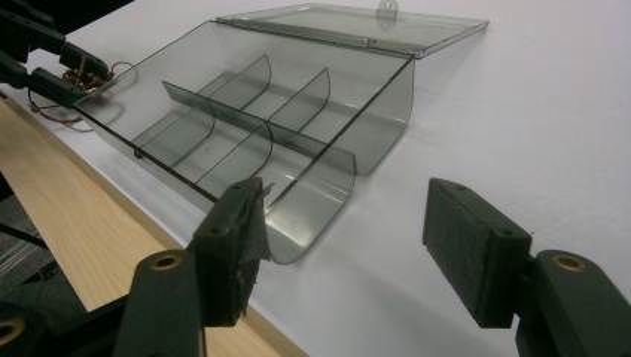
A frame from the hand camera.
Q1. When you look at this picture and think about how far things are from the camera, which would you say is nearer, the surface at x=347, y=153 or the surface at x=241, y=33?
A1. the surface at x=347, y=153

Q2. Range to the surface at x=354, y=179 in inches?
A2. 6.4 inches

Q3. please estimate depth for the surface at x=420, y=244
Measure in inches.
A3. 5.8 inches

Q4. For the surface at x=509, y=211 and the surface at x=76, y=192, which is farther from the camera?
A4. the surface at x=76, y=192

